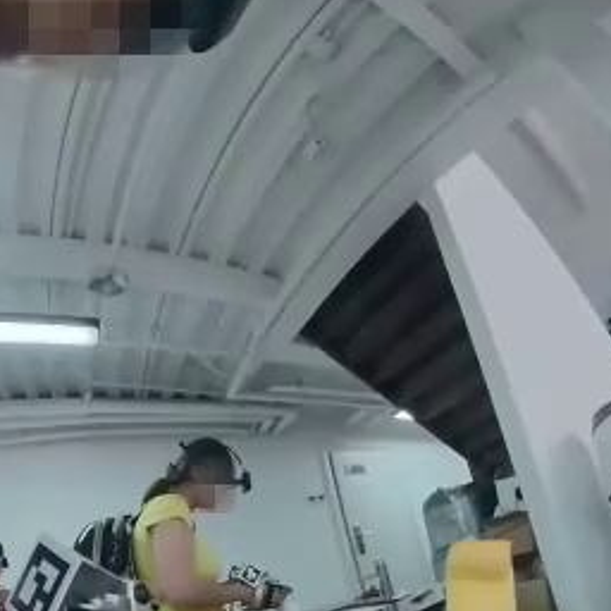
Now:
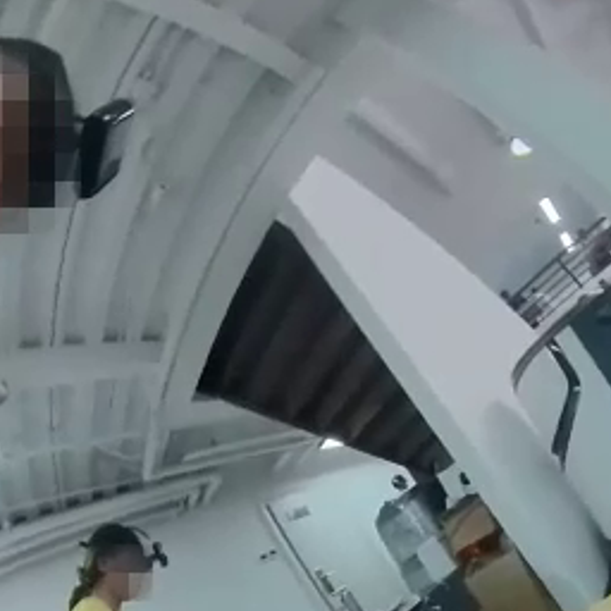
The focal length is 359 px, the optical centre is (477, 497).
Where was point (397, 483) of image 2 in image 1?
[455, 474]
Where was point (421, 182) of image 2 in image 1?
[560, 191]
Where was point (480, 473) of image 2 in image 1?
[535, 495]
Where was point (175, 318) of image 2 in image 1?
[299, 264]
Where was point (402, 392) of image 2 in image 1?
[485, 392]
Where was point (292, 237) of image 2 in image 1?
[427, 221]
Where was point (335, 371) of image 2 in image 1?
[431, 354]
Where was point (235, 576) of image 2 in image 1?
[279, 509]
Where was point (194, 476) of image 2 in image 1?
[272, 406]
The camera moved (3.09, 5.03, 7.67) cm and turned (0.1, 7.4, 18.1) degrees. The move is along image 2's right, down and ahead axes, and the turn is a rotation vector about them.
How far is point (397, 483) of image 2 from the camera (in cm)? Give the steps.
Same point in image 1: (455, 474)
Lens distortion: small
Without the rotation = (455, 474) rotated by (-0.1, -7.4, -18.1) degrees = (402, 490)
Parallax in y = 490 − 483 = 7 px, too small to triangulate
Depth by eye ≈ 481.2 cm
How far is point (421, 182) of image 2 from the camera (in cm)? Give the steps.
Same point in image 1: (560, 191)
Lens distortion: too large to triangulate
Depth by eye ≈ 454.5 cm
